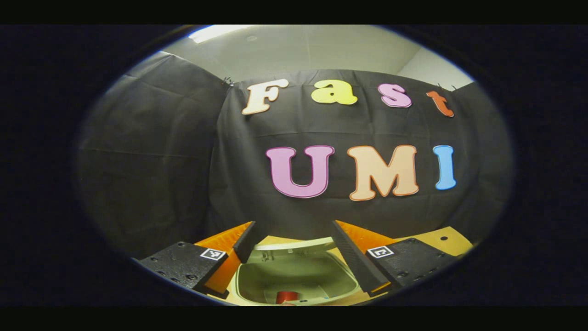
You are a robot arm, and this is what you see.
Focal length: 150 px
The depth of pixel <310, 86> exceeds that of pixel <412, 131> by 18.1 cm.
The distance of pixel <310, 86> from pixel <415, 193> is about 83.1 cm.
Depth-wise, pixel <301, 78> exceeds pixel <405, 197> by 20.6 cm.
Pixel <406, 233> is at a depth of 52.2 cm.
Between pixel <406, 233> and pixel <412, 131>, the distance is 60.4 cm.
